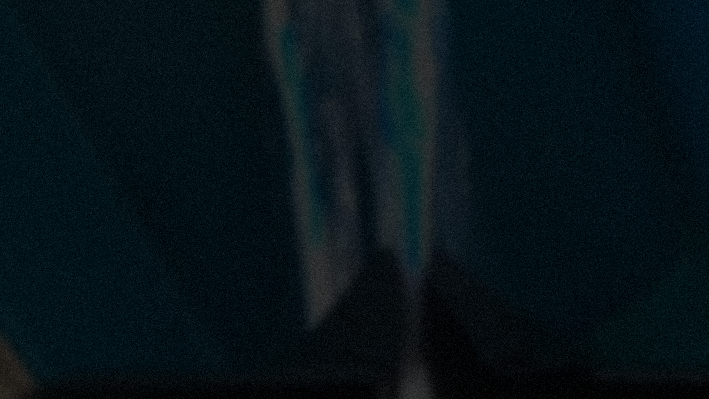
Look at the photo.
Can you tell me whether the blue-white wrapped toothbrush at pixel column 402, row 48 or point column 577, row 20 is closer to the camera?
The blue-white wrapped toothbrush at pixel column 402, row 48.
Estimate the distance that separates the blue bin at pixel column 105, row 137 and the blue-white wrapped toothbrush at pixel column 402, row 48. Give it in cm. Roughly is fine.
About 8 centimetres.
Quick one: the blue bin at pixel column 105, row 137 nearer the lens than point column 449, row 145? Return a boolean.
True
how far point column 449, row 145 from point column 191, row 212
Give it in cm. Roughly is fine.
About 8 centimetres.
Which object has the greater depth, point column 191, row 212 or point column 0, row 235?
Point column 191, row 212.
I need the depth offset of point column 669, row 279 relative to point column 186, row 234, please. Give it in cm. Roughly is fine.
About 4 centimetres.
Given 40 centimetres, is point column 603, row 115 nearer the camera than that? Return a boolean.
True
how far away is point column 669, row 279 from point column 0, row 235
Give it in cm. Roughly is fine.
About 20 centimetres.
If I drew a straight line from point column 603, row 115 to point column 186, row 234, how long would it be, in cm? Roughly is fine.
About 14 centimetres.
